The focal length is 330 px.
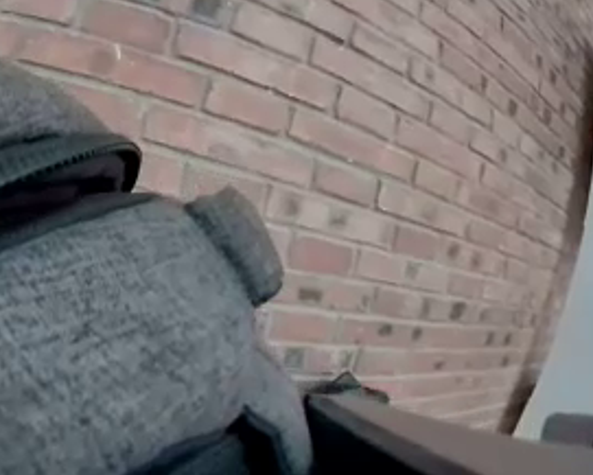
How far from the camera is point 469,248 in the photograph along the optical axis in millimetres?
641

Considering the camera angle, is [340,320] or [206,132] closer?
[206,132]

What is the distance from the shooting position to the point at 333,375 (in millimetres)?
552

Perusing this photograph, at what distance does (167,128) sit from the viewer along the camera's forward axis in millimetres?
387

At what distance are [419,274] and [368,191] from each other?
0.196 metres

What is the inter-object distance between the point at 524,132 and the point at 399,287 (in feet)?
1.624

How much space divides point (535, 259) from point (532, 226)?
3.75 inches

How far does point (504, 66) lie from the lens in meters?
0.616

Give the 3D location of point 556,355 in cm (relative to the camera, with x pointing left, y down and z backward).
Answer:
(-71.6, 32.6, -74.8)

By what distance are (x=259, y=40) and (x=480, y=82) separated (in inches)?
18.33

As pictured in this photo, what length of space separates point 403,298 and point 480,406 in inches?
19.67

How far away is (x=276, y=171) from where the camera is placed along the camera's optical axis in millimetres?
453

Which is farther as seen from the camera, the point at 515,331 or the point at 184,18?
the point at 515,331

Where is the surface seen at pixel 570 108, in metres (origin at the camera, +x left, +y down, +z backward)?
(-0.790, -0.370, -0.761)

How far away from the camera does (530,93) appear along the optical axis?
66.8 centimetres

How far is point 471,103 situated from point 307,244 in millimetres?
442

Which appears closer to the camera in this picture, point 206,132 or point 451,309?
point 206,132

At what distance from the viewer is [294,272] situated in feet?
1.603

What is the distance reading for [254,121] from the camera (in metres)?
0.428

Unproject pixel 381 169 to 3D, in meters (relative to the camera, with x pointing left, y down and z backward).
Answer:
(-0.139, -0.110, -0.522)

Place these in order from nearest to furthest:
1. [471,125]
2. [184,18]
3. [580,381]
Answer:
1. [184,18]
2. [471,125]
3. [580,381]

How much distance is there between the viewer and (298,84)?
444mm

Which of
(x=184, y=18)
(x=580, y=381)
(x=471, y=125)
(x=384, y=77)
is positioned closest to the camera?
(x=184, y=18)
